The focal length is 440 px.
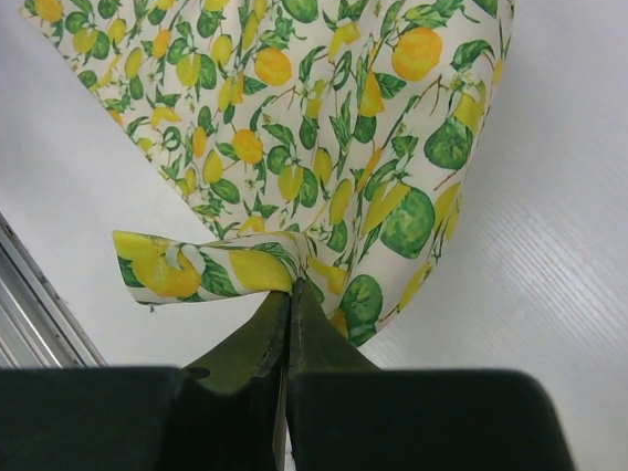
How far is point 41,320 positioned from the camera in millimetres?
391

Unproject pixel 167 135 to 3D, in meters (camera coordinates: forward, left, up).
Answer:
(0.338, 0.114, 0.078)

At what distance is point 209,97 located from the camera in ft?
1.023

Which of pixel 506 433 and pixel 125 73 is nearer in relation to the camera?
pixel 506 433

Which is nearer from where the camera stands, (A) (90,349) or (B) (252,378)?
(B) (252,378)

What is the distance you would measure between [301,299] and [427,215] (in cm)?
6.1

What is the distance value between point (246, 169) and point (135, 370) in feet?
0.898

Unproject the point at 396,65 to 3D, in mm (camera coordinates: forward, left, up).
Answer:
(173, -33, 67)

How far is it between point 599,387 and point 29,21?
52.5cm

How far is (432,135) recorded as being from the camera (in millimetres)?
160

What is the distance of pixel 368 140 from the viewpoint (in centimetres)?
18.7

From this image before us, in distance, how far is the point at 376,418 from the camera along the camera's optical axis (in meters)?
0.032

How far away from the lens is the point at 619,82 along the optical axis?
0.809 ft

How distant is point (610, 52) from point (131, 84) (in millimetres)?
332

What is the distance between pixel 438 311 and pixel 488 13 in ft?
0.588

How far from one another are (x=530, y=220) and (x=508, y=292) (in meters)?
0.046

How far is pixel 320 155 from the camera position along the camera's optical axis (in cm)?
26.0

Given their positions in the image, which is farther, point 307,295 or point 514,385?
point 307,295

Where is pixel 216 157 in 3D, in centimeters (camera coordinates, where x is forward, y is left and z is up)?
(31.2, 7.0, 5.6)

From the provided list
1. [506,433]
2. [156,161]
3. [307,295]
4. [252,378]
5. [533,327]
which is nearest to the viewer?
[506,433]

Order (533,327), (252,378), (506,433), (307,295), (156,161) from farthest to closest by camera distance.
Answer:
(156,161)
(533,327)
(307,295)
(252,378)
(506,433)

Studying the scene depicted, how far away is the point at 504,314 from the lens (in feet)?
0.888

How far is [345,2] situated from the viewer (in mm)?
227
